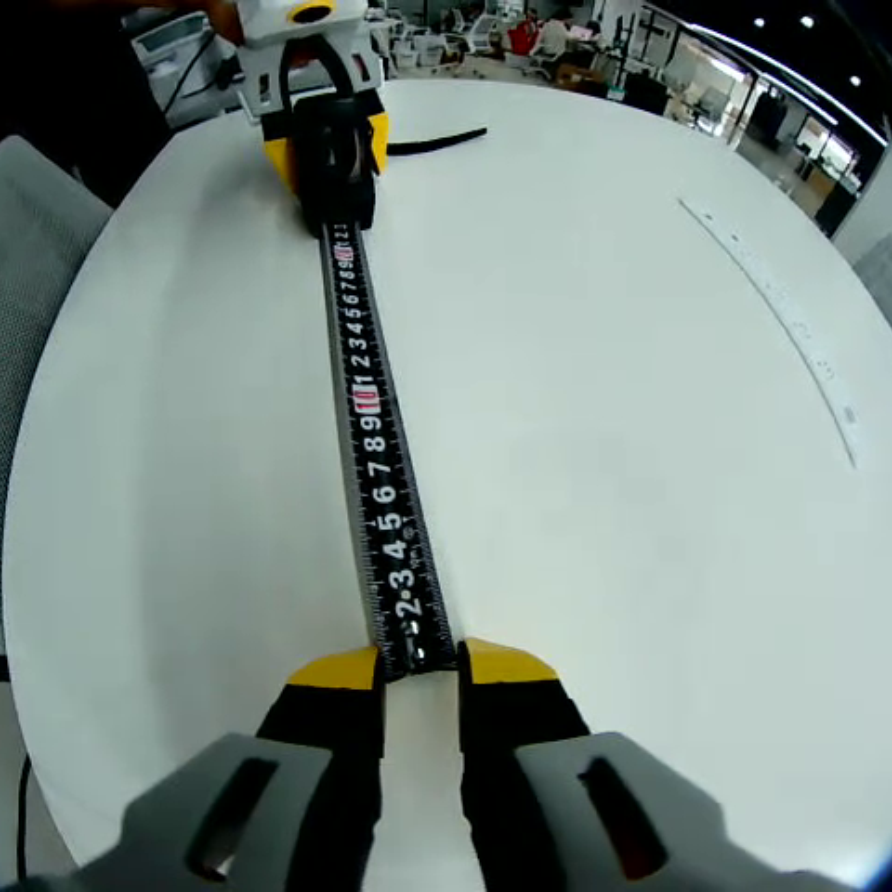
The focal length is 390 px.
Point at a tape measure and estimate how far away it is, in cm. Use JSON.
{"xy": [400, 580], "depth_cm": 11.8}
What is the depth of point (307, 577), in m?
0.134
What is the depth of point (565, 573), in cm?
13.7
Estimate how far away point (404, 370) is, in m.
0.170
